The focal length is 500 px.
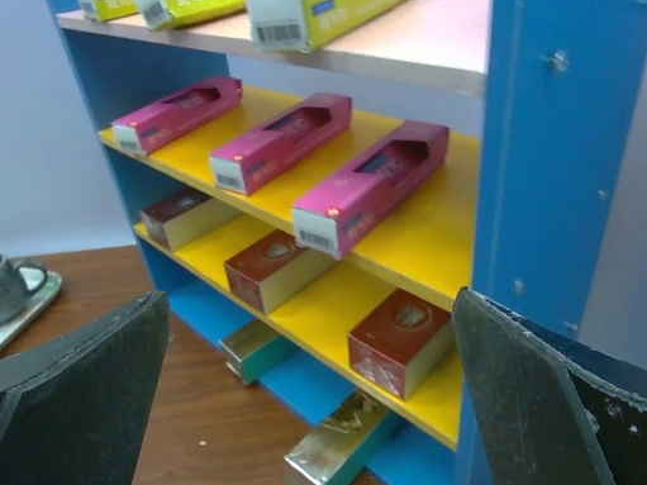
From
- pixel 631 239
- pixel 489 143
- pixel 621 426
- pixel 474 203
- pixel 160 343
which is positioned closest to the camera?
pixel 621 426

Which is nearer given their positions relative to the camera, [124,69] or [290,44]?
[290,44]

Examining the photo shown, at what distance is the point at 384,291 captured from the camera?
497 mm

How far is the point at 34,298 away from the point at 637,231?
790mm

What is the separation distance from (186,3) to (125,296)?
0.534 meters

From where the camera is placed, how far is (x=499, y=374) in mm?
113

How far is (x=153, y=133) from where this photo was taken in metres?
0.502

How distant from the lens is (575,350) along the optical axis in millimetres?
96

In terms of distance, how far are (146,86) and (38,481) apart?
1.942ft

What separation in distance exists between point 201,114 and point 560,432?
528mm

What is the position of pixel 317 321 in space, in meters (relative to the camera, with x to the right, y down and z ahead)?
(-0.006, 0.074, 0.472)

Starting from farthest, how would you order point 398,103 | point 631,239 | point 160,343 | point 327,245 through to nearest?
point 398,103, point 631,239, point 327,245, point 160,343

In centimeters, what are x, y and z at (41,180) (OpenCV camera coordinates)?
(-48.9, -10.7, 84.6)

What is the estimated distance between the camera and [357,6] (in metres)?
0.286

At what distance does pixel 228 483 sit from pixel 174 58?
1.615 ft

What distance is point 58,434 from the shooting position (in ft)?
0.283

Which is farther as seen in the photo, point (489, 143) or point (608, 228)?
point (608, 228)

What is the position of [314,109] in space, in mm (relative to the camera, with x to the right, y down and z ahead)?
(-9, -127, 475)

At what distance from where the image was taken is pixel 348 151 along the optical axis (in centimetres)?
45.8

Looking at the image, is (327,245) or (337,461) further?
(337,461)

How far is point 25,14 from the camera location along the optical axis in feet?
2.293

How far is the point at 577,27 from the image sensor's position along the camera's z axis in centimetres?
22.7
